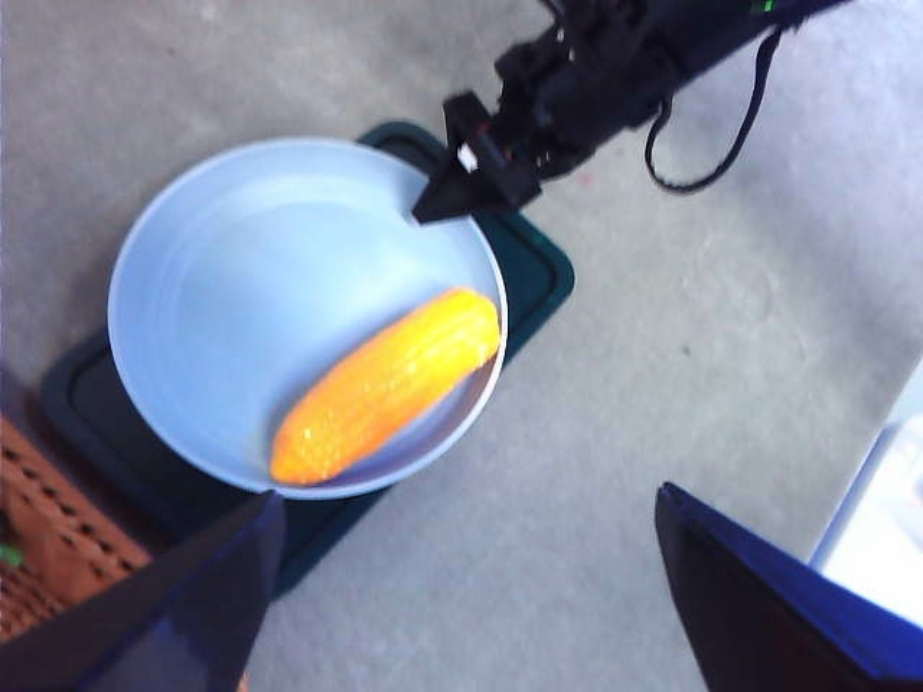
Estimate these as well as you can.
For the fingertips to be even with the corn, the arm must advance 7.4 in.
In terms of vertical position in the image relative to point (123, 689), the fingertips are further up.
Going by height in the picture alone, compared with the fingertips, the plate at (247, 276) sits higher.
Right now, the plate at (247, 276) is 11.3 in from the gripper tips.
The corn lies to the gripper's left.
